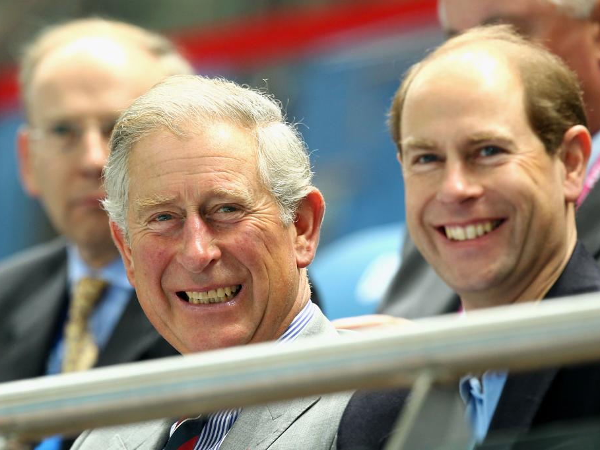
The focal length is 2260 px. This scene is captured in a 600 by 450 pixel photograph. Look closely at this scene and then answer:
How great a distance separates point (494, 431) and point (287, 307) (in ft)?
1.61

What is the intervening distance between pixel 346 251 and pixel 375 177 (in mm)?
4676

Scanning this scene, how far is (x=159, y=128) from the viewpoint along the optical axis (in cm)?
451

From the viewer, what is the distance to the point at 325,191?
593 inches

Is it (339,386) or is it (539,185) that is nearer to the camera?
(339,386)

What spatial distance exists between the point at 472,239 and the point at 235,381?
7.65 feet

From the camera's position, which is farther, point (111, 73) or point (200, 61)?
point (200, 61)

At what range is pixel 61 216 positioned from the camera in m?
7.60

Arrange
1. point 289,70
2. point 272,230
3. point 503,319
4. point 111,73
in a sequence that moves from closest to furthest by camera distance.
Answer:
point 503,319 < point 272,230 < point 111,73 < point 289,70

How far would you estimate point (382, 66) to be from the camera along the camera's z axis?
1438cm

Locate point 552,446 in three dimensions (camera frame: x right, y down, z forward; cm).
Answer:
(33, 29, 297)

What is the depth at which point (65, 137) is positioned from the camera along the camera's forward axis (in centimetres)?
756

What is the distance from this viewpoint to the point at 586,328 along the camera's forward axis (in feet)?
8.54

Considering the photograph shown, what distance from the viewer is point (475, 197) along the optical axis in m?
5.03

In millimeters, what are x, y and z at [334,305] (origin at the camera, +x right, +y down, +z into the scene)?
(136, 312, 8797)

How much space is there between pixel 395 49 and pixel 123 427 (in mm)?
10169

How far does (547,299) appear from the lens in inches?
193

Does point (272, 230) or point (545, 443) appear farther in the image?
point (272, 230)

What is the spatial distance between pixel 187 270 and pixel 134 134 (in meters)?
0.31

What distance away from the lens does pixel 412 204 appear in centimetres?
528

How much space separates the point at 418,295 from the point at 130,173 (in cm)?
207

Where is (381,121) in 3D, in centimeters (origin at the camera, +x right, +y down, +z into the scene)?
(54, -68, 1497)

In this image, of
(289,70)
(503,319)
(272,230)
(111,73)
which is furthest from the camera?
(289,70)
